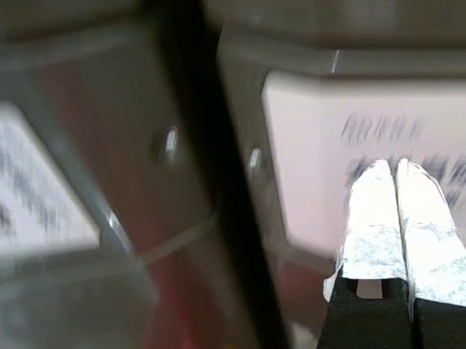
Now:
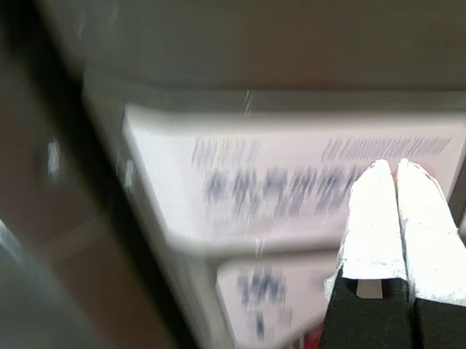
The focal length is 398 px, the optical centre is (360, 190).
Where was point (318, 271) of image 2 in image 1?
hidden
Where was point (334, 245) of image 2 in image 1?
out of view
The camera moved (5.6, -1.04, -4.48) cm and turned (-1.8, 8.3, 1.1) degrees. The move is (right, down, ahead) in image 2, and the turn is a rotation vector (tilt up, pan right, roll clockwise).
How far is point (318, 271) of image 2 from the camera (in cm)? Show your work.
In image 1: hidden, so can't triangulate
Estimated depth: about 30.4 cm
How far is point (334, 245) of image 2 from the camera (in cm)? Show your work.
In image 1: out of view, so can't triangulate
Estimated depth: about 28.7 cm
